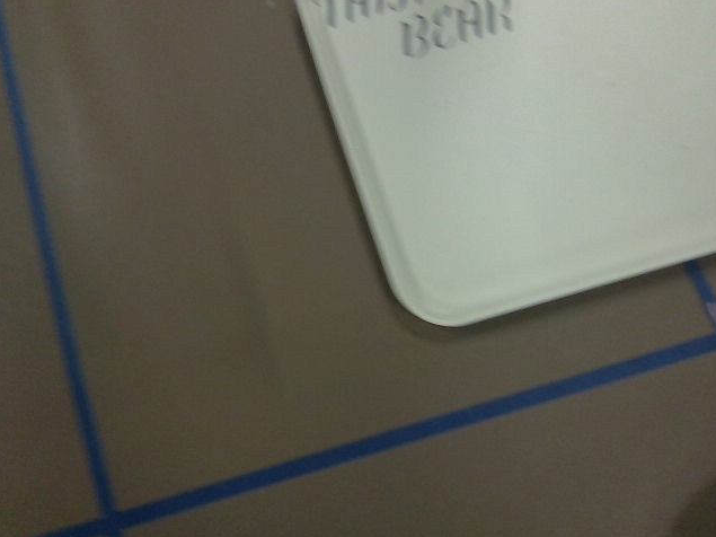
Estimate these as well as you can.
**Question:** Ranking the spot at pixel (33, 518) and the spot at pixel (519, 33) by distance from the camera, which comes out farther?
**Answer:** spot at pixel (519, 33)

**Question:** Does the spot at pixel (563, 351) lie farther from the camera than the spot at pixel (675, 28)? Yes or no?
**Answer:** no

**Question:** how far away is the spot at pixel (519, 33) from the spot at pixel (352, 172)
Report lengths in inches.
**Answer:** 6.1

**Question:** Tell me the distance from the camera to the spot at pixel (352, 172). Report lengths in inches.
**Answer:** 13.6

**Question:** Let me know the depth of the spot at pixel (539, 323). Report lengths in inches.
**Answer:** 12.6

**Question:** How far are the spot at pixel (563, 351) and the spot at pixel (33, 518) from each other, in inches?
**Answer:** 12.8

**Question:** What's the z-distance of the spot at pixel (410, 183) from the camera, in inches?
**Answer:** 13.4

